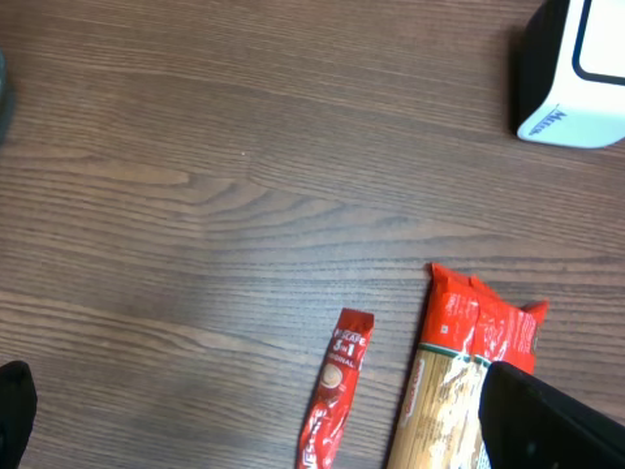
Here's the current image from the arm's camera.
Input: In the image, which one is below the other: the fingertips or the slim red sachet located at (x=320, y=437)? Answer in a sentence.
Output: The slim red sachet located at (x=320, y=437) appears below the fingertips in the image.
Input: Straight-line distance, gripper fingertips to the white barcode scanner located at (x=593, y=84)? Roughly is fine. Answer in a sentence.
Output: The white barcode scanner located at (x=593, y=84) sits 15 inches from the gripper's fingertips.
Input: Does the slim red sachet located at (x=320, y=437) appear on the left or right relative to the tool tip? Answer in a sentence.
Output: The lateral correction needed for the slim red sachet located at (x=320, y=437) is to the right.
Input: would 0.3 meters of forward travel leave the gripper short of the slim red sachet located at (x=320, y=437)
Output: no
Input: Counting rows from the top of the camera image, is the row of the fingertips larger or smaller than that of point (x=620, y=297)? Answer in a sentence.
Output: The row number is larger for the fingertips.
